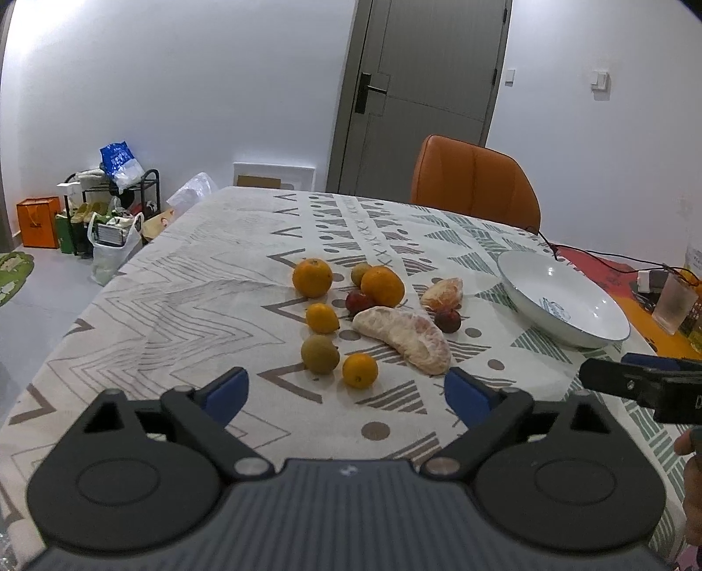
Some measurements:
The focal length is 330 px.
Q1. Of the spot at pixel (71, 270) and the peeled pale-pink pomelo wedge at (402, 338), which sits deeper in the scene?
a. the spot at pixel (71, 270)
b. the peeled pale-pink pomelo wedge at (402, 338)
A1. a

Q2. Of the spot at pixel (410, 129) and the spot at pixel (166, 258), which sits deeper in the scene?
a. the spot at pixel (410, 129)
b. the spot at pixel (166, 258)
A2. a

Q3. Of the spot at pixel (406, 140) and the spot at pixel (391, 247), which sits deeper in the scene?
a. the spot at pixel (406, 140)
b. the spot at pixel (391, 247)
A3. a

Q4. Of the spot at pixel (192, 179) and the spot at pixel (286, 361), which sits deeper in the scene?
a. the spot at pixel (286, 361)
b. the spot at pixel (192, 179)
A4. b

